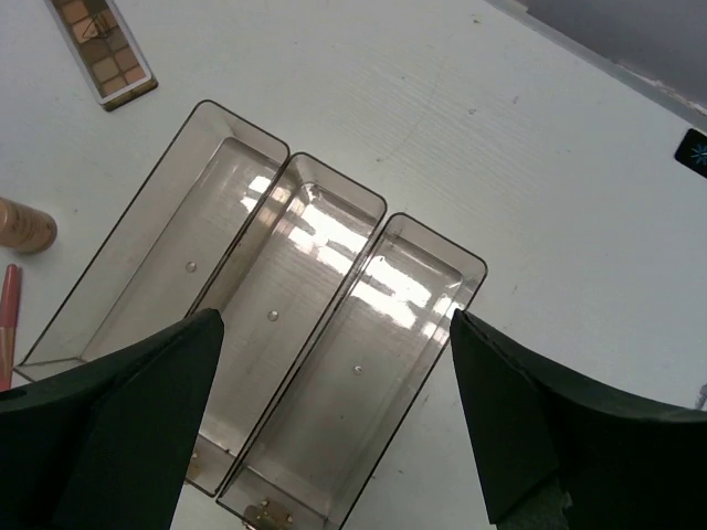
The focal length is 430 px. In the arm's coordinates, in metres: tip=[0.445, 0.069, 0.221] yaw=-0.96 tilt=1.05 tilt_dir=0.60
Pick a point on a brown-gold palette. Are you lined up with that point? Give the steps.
Brown-gold palette: pixel (103, 50)
Spot straight below the gripper: (342, 333)
Offset right in the picture ≈ -0.212 m
Offset up in the picture ≈ 0.243 m
Picture right, in the arm's axes = (cos(yaw), sin(yaw)) = (cos(-0.96), sin(-0.96)) = (0.574, -0.819)
Picture up, in the arm's axes = (-sin(yaw), cos(yaw)) = (0.819, 0.574)
Move = offset right × picture right + offset up × picture up = -0.212 × (0.574, -0.819) + 0.243 × (0.819, 0.574) = (0.077, 0.313) m
Goal = tip + move = (0.445, 0.069) + (0.077, 0.313) = (0.522, 0.382) m
Length of the move = √(0.077² + 0.313²) = 0.322 m
Lined up (within 0.02 m)? 0.322 ≥ 0.02, so no
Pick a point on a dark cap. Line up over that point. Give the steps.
Dark cap: pixel (24, 226)
Spot straight below the gripper: (342, 333)
Offset right in the picture ≈ -0.242 m
Offset up in the picture ≈ 0.077 m
Picture right, in the arm's axes = (cos(yaw), sin(yaw)) = (cos(-0.96), sin(-0.96)) = (0.574, -0.819)
Picture up, in the arm's axes = (-sin(yaw), cos(yaw)) = (0.819, 0.574)
Move = offset right × picture right + offset up × picture up = -0.242 × (0.574, -0.819) + 0.077 × (0.819, 0.574) = (-0.076, 0.242) m
Goal = tip + move = (0.445, 0.069) + (-0.076, 0.242) = (0.369, 0.311) m
Length of the move = √((-0.076)² + 0.242²) = 0.254 m
Lined up before moving (within 0.02 m)? 0.254 ≥ 0.02, so no
